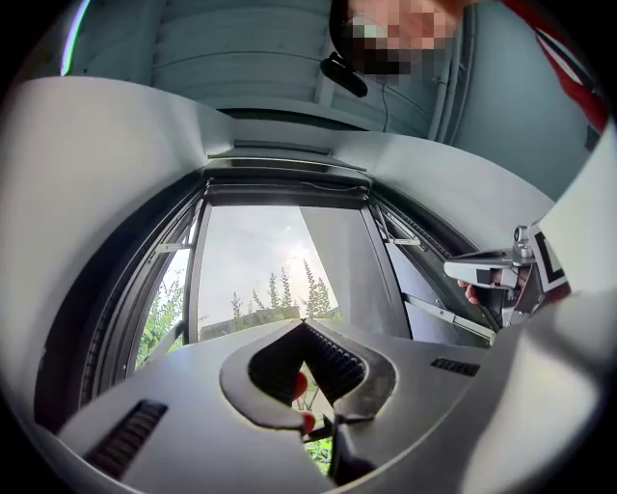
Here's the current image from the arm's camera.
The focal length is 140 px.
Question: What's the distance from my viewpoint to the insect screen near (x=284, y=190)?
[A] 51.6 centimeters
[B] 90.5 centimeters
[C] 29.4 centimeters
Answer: A

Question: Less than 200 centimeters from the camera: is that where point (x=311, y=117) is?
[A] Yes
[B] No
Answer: A

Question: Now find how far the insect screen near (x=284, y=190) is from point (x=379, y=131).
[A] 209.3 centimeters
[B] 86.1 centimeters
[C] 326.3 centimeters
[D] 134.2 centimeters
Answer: D

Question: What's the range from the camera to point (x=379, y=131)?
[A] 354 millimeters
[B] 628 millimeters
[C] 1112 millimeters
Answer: C

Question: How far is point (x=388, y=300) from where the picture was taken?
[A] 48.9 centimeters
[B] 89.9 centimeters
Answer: A

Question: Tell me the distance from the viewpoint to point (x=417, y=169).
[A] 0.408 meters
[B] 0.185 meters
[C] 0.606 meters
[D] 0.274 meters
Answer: A

